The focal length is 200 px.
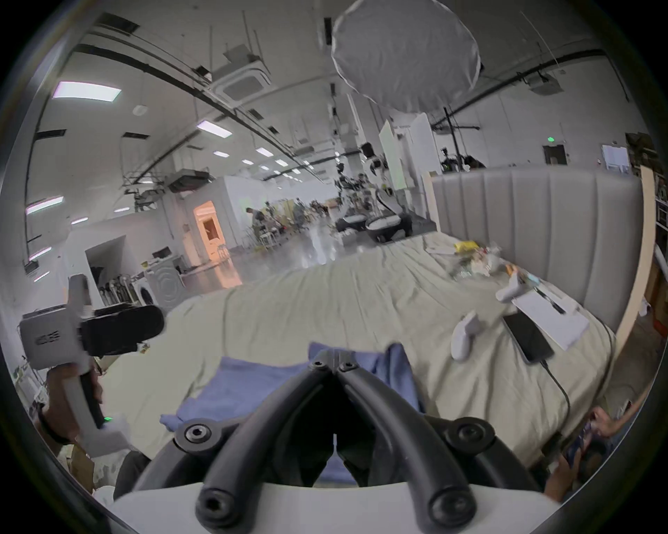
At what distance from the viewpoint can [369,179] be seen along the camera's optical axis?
9.213 ft

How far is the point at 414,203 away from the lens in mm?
3889

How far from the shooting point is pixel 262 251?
555.3cm

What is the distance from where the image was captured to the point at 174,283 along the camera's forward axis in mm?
2298

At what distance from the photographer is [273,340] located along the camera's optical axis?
1.891 feet

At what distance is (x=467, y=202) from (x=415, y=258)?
365 mm

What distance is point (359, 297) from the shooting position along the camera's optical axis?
0.696 metres

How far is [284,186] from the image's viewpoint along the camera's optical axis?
719.7cm

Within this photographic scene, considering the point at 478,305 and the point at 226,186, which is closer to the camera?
the point at 478,305

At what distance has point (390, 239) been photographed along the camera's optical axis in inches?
113.34

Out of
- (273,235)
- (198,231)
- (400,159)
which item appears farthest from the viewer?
(198,231)

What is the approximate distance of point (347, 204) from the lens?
411.9 centimetres

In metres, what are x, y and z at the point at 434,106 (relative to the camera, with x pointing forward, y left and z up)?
(0.836, -0.610, 0.977)

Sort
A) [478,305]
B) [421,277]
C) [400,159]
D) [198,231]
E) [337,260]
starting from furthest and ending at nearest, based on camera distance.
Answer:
[198,231] > [400,159] > [337,260] > [421,277] > [478,305]

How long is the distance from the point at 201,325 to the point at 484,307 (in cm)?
111.3

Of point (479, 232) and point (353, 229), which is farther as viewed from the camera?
point (353, 229)

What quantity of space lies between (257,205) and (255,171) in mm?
1492

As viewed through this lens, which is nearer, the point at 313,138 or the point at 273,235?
the point at 273,235

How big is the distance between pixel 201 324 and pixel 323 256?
261.2 centimetres

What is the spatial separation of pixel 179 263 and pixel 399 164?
7713 mm

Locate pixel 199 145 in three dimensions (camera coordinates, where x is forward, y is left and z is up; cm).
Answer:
(539.3, 507.7, 458.1)

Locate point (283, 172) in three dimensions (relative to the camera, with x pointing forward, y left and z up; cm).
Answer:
(703.9, 197.4, 371.2)

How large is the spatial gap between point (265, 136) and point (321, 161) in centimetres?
242.0
